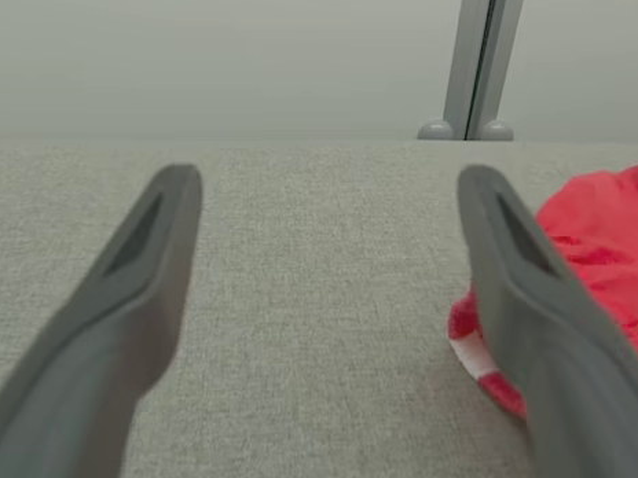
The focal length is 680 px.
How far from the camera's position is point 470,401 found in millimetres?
252

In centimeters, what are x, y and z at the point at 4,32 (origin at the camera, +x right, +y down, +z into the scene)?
(-31.7, -20.8, 66.5)

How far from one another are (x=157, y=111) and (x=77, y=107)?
84 mm

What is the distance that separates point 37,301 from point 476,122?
0.58m

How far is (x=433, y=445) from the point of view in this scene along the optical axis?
238mm

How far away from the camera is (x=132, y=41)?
2.224 feet

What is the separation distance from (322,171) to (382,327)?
0.450 feet

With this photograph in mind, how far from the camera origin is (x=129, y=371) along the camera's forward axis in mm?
77

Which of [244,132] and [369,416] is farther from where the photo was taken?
[244,132]

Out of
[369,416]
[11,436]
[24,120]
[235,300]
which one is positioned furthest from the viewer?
[24,120]

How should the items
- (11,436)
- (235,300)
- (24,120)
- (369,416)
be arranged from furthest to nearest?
(24,120)
(235,300)
(369,416)
(11,436)

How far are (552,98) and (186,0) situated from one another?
0.42 m

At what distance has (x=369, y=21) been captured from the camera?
0.68m

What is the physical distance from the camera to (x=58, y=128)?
72.8cm

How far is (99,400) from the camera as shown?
71 millimetres

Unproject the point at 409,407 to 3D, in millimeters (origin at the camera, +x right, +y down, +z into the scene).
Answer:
(32, 59, 249)

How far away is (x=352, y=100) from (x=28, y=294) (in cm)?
49.9

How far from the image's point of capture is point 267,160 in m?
0.41

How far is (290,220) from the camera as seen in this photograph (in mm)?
346

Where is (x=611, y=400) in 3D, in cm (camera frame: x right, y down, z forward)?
(2.9, 1.6, 6.9)

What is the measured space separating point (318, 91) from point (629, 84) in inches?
14.12

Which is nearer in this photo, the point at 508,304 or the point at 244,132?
the point at 508,304

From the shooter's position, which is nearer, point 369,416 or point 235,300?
point 369,416
